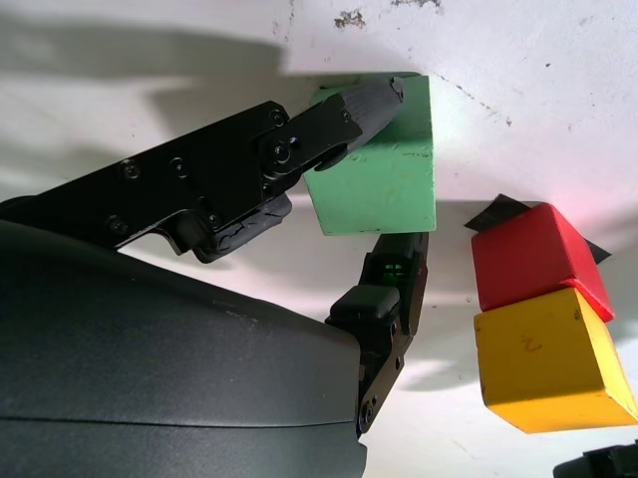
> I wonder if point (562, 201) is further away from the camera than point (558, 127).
Yes
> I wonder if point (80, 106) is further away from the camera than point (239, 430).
Yes
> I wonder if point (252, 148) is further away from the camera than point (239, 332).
Yes
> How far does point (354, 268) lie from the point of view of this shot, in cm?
Roughly 27.3 cm
